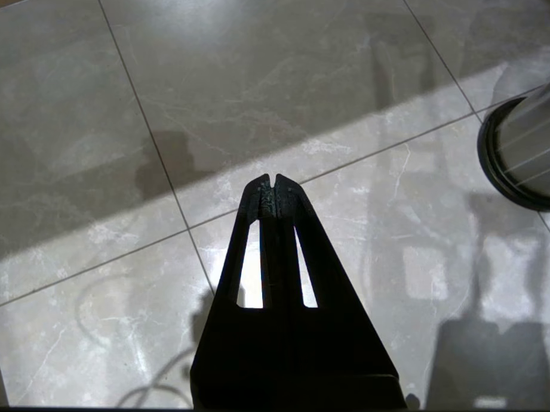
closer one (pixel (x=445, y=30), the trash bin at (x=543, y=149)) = trash bin at (x=543, y=149)
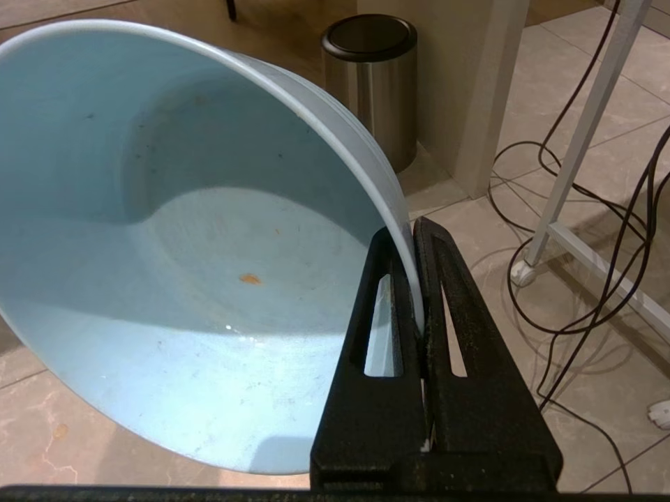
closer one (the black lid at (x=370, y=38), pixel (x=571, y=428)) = pixel (x=571, y=428)
